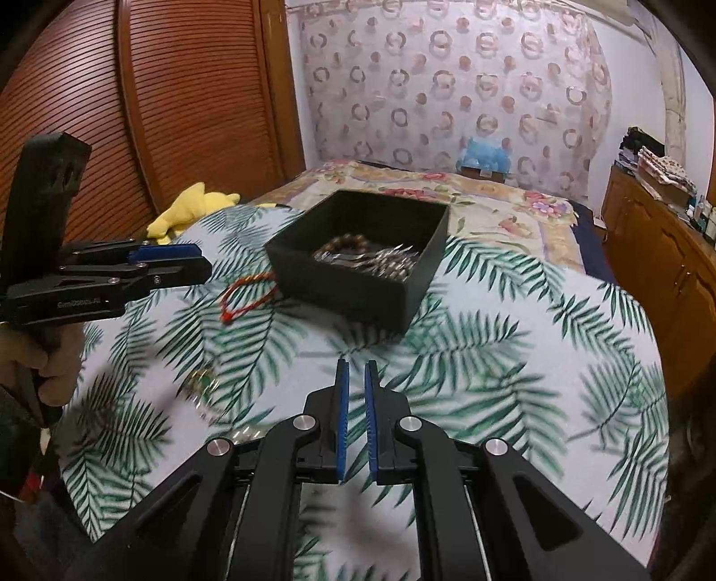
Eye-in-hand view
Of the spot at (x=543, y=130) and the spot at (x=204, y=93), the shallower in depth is the spot at (x=204, y=93).
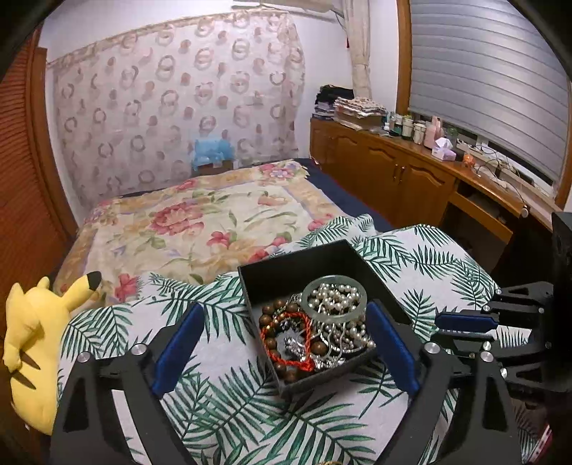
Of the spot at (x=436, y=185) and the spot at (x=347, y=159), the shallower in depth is the spot at (x=436, y=185).
